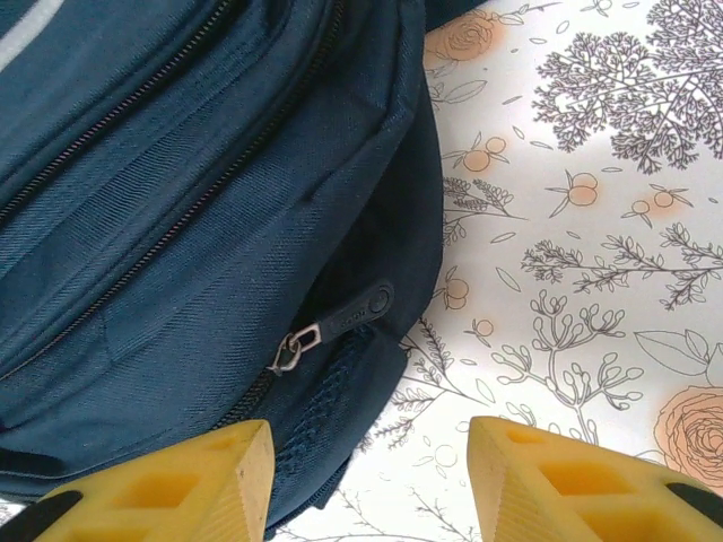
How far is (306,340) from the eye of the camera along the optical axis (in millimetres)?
133

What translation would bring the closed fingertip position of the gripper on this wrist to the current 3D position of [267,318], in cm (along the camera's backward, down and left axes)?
(-2.2, -2.3, 2.7)

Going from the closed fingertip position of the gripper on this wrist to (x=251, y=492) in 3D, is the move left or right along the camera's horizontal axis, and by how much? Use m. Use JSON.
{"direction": "left", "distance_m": 0.022}

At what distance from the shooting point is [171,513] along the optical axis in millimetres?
59

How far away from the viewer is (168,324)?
115 mm

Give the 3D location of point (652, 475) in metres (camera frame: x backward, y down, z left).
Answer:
(-0.065, 0.031, -0.043)

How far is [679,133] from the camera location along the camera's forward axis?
0.18m

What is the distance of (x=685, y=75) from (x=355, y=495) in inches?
8.95

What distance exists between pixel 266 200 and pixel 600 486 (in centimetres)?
9.4

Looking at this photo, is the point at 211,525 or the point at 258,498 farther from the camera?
the point at 258,498

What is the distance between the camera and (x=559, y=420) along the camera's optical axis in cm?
17.2

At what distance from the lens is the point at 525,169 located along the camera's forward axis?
0.642ft

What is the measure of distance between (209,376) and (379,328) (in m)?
0.06

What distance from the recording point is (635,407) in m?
0.17

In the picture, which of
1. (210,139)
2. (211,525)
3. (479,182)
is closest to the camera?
(211,525)

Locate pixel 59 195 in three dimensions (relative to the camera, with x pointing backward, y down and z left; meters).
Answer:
(-0.110, -0.019, 0.077)

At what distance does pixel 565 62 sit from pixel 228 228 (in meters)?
0.18

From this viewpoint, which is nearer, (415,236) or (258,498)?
(258,498)

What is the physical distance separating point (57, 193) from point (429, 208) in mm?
120

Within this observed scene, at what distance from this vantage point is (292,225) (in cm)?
11.5

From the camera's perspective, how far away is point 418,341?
193 mm

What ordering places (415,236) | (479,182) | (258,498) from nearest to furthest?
(258,498)
(415,236)
(479,182)

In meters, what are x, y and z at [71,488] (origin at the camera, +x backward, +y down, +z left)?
(-0.065, 0.032, 0.044)

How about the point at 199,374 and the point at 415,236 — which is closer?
the point at 199,374

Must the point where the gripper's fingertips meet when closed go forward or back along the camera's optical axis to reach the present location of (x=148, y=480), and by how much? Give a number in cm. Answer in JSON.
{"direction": "back", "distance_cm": 2.3}

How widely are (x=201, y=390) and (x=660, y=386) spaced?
0.534 ft

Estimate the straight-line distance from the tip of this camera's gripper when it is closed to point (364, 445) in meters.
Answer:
0.10
